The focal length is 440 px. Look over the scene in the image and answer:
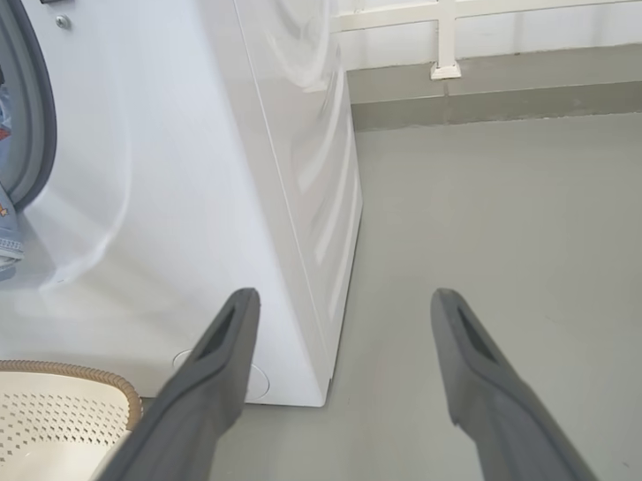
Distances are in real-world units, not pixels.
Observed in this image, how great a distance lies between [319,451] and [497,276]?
341 millimetres

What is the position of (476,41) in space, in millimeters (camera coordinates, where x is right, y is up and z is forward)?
(379, 486, 1031)

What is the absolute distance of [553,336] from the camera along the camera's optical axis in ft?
1.70

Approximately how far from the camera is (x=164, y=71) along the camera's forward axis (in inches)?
9.69

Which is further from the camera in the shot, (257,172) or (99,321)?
(99,321)

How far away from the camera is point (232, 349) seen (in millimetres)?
84

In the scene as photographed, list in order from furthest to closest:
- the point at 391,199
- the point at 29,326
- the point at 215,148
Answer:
1. the point at 391,199
2. the point at 29,326
3. the point at 215,148

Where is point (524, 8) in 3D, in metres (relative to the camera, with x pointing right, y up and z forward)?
(0.434, 0.497, 0.892)

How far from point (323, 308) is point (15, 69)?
335 millimetres

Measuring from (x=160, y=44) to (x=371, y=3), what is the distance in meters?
0.86

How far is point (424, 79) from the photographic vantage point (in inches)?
40.08

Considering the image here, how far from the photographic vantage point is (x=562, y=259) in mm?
614

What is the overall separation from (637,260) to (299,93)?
525mm

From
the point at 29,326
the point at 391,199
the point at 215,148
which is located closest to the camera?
the point at 215,148

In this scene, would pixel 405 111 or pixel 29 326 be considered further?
pixel 405 111

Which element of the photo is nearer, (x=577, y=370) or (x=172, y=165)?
(x=172, y=165)

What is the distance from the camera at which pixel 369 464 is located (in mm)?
440

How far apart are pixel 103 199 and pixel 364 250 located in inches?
17.28

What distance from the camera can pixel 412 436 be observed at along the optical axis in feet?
1.49

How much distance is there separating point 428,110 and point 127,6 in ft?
2.80

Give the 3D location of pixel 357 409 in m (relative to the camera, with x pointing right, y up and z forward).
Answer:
(0.041, -0.190, 0.491)

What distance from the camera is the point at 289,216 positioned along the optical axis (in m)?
0.36

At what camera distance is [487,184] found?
2.615ft
